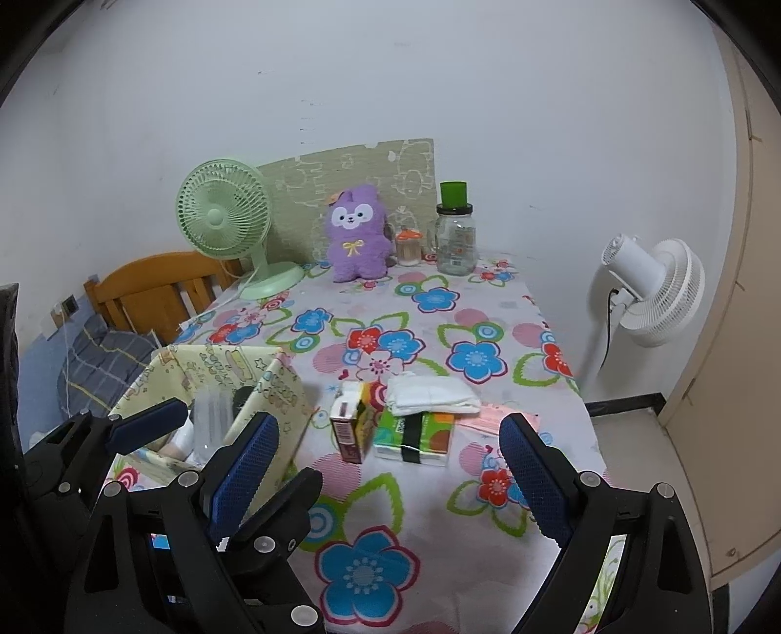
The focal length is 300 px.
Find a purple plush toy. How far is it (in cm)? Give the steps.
Position in the image: (359, 249)
Endpoints: (331, 240), (383, 228)
Apparent span = √((383 - 331)² + (240 - 228)²) = 53 px
Physical span ≈ 11.3 cm
Depth = focal length · physical span / apparent span = 300 · 11.3 / 53 = 64.0 cm
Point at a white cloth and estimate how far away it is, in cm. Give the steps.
Position in the image: (410, 392)
Endpoints: (386, 394), (473, 391)
Apparent span = √((473 - 386)² + (394 - 391)²) = 87 px
Physical span ≈ 8.8 cm
Depth = focal length · physical span / apparent span = 300 · 8.8 / 87 = 30.3 cm
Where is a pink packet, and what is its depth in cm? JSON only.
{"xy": [486, 421], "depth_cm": 29.0}
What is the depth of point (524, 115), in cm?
49.2
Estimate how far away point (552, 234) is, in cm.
64.6
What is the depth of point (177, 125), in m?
0.534
